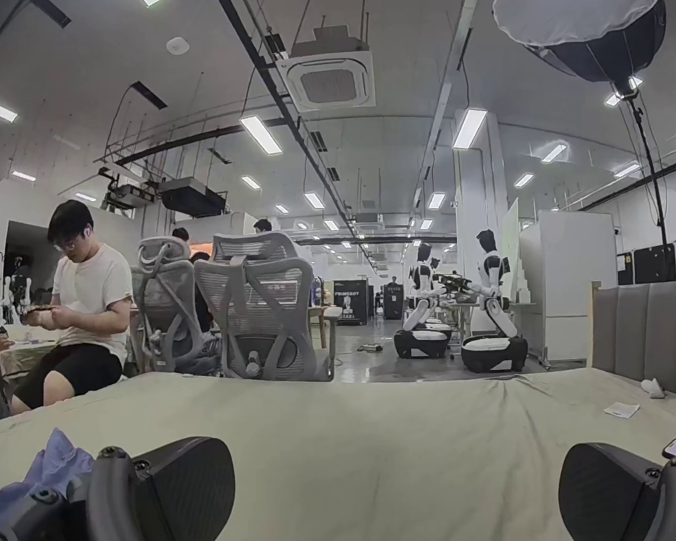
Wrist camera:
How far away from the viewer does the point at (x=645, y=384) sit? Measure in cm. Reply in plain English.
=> 51.1 centimetres.
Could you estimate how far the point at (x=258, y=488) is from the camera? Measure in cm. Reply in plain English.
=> That's 39.0 centimetres.
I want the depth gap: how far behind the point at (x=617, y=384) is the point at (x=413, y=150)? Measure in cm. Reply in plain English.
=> by 578.0 centimetres
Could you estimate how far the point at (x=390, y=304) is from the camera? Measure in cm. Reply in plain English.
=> It's 651.3 centimetres away.
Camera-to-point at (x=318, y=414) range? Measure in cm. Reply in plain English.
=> 73.9 centimetres.
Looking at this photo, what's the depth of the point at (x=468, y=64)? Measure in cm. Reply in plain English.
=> Somewhere near 392.7 centimetres.
